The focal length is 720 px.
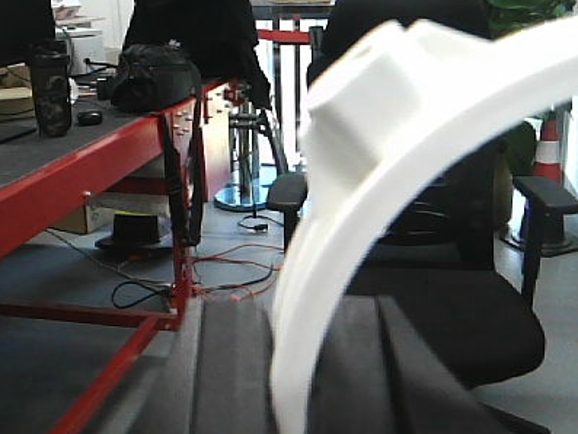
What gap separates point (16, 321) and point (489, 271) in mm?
1502

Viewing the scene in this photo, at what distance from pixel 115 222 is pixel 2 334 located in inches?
26.02

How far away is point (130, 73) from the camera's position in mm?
1744

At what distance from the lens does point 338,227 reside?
0.079 m

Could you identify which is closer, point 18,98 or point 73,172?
point 73,172

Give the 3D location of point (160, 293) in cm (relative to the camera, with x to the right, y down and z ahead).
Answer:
(-42.3, 25.2, 244.2)

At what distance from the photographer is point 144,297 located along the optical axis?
2.452 metres

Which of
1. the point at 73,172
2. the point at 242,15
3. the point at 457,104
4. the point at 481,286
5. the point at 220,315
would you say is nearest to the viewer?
the point at 457,104

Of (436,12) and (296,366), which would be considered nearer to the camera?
(296,366)

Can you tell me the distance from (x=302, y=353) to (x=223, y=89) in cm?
215.3

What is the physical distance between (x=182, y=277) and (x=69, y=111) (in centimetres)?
60.9

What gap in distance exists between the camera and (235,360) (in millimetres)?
93

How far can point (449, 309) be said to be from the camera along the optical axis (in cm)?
152.0

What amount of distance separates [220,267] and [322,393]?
2.608 m

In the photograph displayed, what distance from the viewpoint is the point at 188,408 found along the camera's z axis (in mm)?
86

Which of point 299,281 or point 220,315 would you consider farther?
point 220,315

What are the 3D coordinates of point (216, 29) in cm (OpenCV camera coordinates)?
(-21.4, -55.2, 211.5)

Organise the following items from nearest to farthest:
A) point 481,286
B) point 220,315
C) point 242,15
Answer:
point 220,315 → point 481,286 → point 242,15

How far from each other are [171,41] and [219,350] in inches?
85.03

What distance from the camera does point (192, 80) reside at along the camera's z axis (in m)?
1.970

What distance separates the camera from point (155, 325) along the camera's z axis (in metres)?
2.043

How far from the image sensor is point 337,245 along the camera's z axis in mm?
79

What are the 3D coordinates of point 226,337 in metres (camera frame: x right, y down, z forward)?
(-0.008, 0.016, 0.098)
